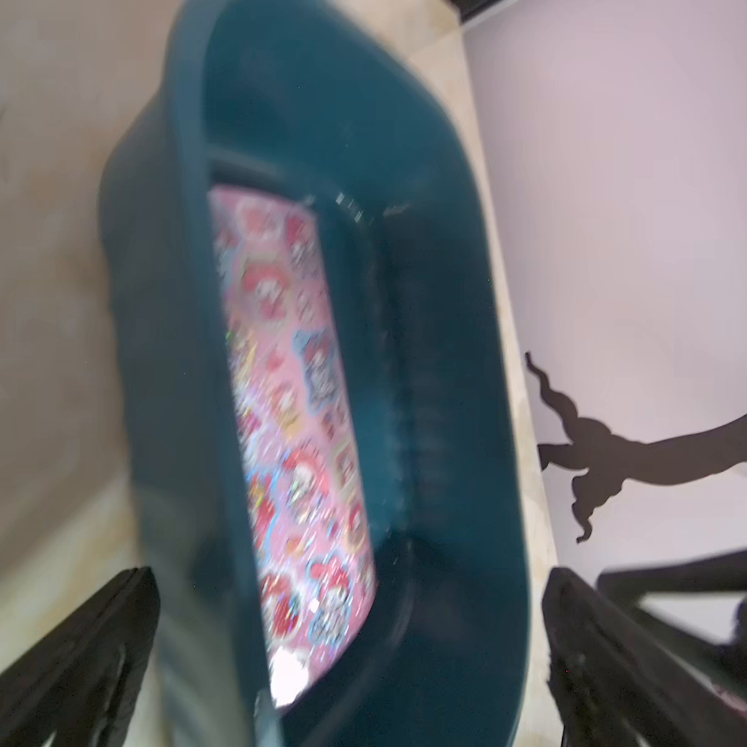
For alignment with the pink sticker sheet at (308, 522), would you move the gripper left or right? left
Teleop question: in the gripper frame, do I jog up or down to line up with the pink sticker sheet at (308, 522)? Down
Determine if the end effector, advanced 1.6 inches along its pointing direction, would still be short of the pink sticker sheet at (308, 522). Yes
